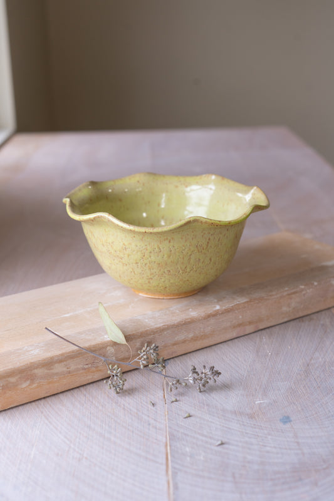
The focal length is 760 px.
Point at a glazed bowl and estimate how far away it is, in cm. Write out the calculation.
Position in the image: (165, 227)
Endpoints: (84, 229), (268, 205)
Span in the image = sqrt((268 - 84)^2 + (229 - 205)^2) = 186 px
Physical span: about 15.9 cm
Distance = focal length * physical span / span in the image = 760 * 15.9 / 186 = 65.0 cm
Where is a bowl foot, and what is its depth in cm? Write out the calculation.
Position in the image: (167, 295)
Endpoints: (134, 292), (202, 288)
Span in the image = sqrt((202 - 134)^2 + (292 - 288)^2) = 68 px
Physical span: about 6.1 cm
Distance = focal length * physical span / span in the image = 760 * 6.1 / 68 = 68.2 cm
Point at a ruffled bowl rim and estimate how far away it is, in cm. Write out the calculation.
Position in the image: (168, 227)
Endpoints: (66, 206), (269, 204)
Span in the image = sqrt((269 - 66)^2 + (206 - 204)^2) = 203 px
Physical span: about 16.3 cm
Distance = focal length * physical span / span in the image = 760 * 16.3 / 203 = 61.0 cm
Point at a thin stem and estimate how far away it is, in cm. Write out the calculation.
Position in the image: (109, 359)
Endpoints: (45, 328), (178, 378)
Span in the image = sqrt((178 - 45)^2 + (378 - 328)^2) = 142 px
Physical span: about 11.3 cm
Distance = focal length * physical span / span in the image = 760 * 11.3 / 142 = 60.5 cm
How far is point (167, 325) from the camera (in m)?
0.63
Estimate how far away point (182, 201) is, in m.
0.75
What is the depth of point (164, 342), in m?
0.63
